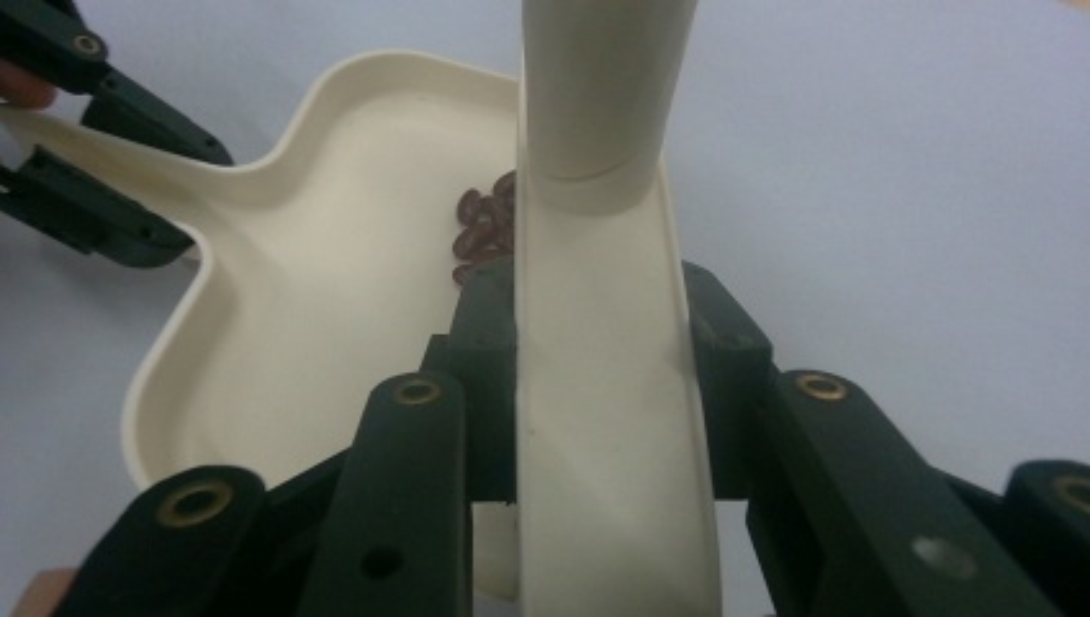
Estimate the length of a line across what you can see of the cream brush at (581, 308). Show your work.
True span: about 2.6 cm
Edges: (519, 310), (688, 306)
Span in pixels = sqrt((688 - 519)^2 + (310 - 306)^2) = 169 px
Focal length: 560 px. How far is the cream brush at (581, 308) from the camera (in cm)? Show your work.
Depth = focal length * true span / span in pixels = 560 * 2.6 / 169 = 8.6 cm
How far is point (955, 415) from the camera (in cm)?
17.1
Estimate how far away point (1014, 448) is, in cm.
16.7
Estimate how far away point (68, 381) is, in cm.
16.6
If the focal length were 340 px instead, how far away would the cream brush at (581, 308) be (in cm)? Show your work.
Depth = focal length * true span / span in pixels = 340 * 2.6 / 169 = 5.2 cm
